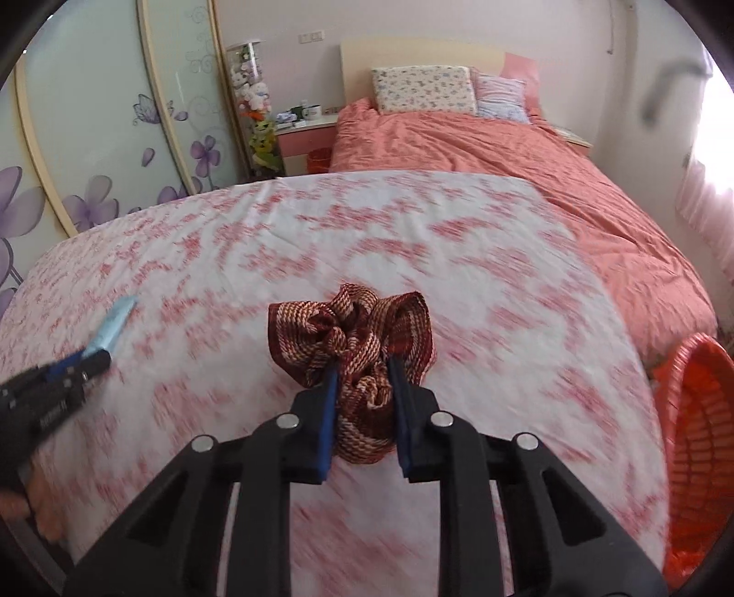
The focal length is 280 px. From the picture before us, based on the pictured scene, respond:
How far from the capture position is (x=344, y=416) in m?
0.098

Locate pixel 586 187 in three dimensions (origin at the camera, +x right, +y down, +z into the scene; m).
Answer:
(0.963, -0.492, 0.875)

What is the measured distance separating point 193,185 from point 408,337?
68.58 inches

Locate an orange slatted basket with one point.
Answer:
(702, 441)

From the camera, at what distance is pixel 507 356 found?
0.153 meters

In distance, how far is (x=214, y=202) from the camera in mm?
317

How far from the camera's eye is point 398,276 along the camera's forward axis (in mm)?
202

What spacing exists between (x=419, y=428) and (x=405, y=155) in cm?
112.0

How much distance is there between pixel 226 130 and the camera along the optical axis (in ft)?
5.428

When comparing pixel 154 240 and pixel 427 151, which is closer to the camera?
pixel 154 240

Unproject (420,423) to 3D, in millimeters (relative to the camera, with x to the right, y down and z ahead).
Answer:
(16, 35, 74)

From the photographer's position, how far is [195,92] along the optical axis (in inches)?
45.84

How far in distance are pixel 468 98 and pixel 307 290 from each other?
1.963 m

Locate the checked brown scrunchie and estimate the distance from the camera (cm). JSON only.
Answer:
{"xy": [356, 358], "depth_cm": 11.0}

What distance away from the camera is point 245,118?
1649mm

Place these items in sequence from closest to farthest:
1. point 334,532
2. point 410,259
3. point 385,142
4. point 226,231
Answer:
point 334,532, point 410,259, point 226,231, point 385,142

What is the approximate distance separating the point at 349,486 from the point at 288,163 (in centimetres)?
199.3

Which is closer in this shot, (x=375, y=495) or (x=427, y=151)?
(x=375, y=495)

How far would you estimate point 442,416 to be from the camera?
75 mm
